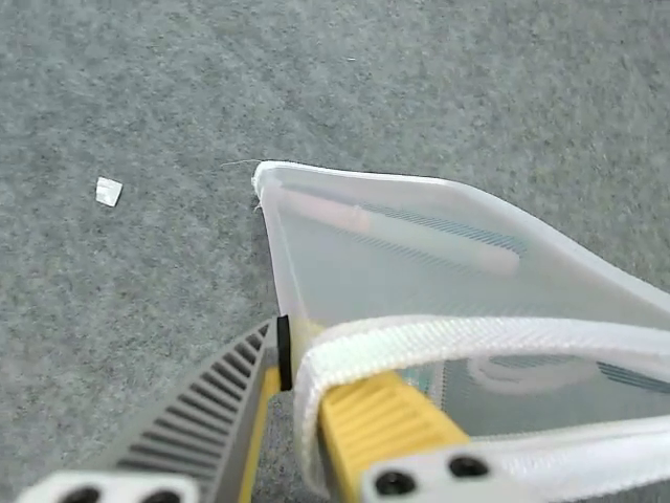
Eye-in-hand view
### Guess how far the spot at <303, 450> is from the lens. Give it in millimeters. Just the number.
106

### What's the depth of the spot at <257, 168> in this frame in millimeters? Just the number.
293

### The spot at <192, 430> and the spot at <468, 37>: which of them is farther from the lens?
spot at <468, 37>

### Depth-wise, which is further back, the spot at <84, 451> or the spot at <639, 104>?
spot at <639, 104>

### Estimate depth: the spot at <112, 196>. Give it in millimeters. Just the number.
273

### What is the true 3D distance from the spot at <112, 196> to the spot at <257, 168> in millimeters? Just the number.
84

